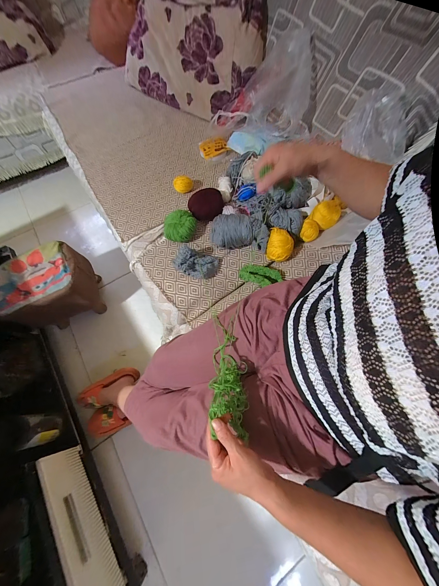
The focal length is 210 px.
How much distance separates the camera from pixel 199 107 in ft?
2.919

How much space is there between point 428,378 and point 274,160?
0.338 m

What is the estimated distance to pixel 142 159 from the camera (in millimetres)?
752

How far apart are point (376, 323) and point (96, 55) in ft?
6.396

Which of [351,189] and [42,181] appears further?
[42,181]

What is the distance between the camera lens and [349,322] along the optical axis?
25.0cm

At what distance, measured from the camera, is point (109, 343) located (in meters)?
0.873

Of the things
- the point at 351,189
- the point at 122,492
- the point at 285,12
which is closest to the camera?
the point at 351,189

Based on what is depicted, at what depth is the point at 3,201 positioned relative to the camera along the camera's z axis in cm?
123.5

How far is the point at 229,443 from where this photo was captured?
28.5cm

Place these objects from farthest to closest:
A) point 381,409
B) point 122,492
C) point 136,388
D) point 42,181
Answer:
point 42,181 > point 122,492 > point 136,388 > point 381,409

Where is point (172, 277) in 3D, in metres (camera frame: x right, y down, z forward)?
(-0.129, -0.042, 0.562)

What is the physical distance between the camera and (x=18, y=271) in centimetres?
71.8

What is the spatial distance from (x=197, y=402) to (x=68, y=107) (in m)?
1.476

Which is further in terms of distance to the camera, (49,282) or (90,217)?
(90,217)

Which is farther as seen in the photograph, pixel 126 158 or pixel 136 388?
pixel 126 158

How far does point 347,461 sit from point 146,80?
59.28 inches

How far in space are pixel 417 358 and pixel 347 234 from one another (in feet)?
1.386

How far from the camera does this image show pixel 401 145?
0.561m

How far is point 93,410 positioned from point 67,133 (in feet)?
3.460

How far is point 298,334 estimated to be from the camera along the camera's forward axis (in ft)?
1.133

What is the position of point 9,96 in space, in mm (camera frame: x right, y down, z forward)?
(-1012, -949, 990)

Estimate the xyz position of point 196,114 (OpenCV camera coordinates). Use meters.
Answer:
(-0.102, -0.789, 0.909)
